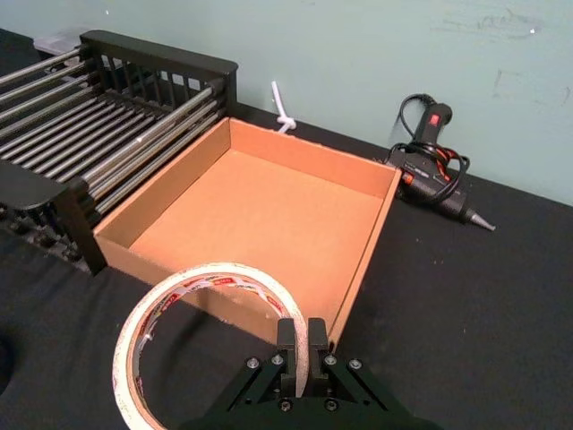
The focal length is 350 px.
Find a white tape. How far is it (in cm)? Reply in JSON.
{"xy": [231, 275], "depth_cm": 19.3}
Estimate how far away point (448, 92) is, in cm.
37.6
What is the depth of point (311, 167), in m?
0.385
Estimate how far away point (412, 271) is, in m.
0.306
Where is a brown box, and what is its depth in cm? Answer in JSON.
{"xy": [287, 206], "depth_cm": 35.4}
